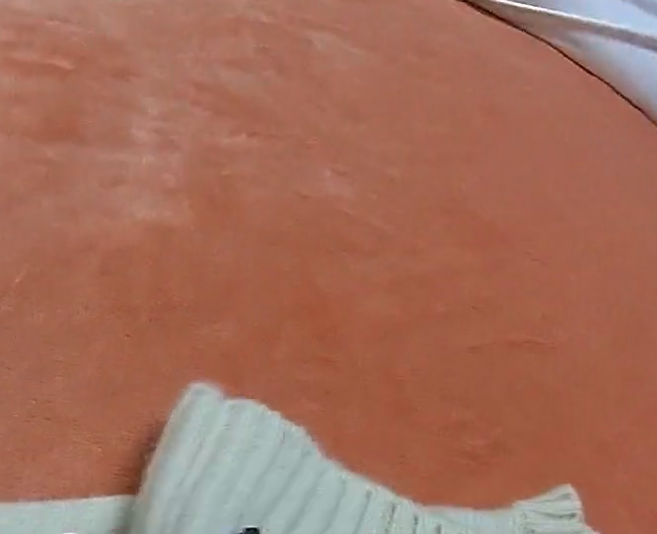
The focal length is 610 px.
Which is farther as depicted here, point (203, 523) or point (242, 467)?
point (242, 467)

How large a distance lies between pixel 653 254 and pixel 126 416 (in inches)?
18.41

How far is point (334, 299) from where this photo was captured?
224 mm

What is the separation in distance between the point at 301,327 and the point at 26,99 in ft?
0.484

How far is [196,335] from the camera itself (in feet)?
0.596

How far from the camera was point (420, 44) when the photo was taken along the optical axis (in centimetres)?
52.3

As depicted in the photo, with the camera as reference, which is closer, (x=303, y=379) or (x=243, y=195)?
(x=303, y=379)

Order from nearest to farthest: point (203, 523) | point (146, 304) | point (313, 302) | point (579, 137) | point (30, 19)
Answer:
point (203, 523)
point (146, 304)
point (313, 302)
point (30, 19)
point (579, 137)

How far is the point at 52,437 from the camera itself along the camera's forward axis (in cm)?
13.6

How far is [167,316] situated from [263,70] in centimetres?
19.8

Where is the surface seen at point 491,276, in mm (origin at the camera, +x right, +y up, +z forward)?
(81, -2, 294)

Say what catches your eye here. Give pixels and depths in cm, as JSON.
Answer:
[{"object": "orange blanket", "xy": [58, 195], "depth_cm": 19.6}]

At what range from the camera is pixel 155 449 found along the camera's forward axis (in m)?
0.139

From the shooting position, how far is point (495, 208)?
34.8 centimetres

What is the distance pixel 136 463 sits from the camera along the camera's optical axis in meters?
0.143

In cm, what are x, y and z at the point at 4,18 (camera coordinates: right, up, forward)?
(-15.5, 14.0, 26.9)

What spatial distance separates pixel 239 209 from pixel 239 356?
7.1 cm

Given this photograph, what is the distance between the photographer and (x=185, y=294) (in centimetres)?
19.1
